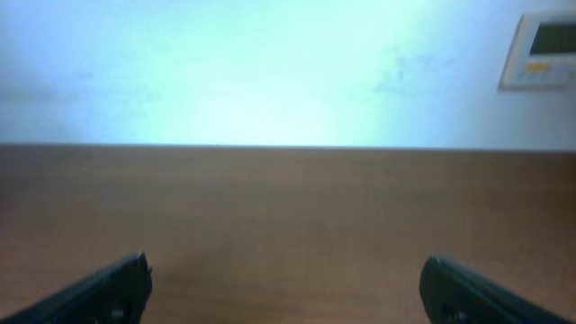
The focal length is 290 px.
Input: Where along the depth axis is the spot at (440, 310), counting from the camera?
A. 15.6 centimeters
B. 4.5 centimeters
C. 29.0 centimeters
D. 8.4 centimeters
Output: D.
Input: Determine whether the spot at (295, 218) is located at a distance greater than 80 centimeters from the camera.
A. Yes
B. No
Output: B.
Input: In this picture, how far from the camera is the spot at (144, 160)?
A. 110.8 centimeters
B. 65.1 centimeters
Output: B.
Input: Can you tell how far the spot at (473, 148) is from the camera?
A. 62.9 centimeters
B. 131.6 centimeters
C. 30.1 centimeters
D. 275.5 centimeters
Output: A.
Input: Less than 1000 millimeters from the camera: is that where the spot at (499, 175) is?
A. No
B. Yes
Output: B.
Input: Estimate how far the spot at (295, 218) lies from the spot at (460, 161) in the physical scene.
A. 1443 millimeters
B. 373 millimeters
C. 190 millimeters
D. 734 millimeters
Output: B.
